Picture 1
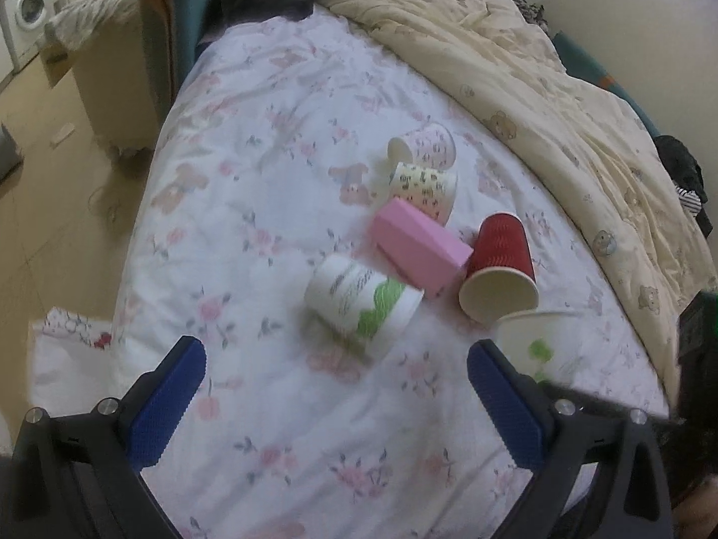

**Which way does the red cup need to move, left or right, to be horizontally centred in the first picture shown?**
Left.

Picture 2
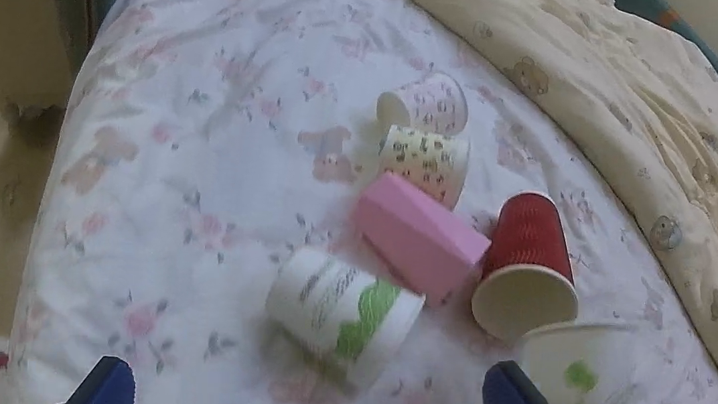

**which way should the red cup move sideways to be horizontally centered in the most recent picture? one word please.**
Left.

